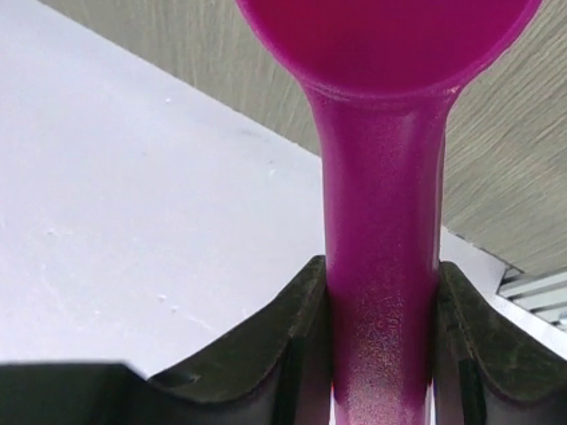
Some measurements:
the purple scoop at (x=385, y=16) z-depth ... 4 inches
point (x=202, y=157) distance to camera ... 24 inches
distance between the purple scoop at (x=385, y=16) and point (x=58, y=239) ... 21 inches
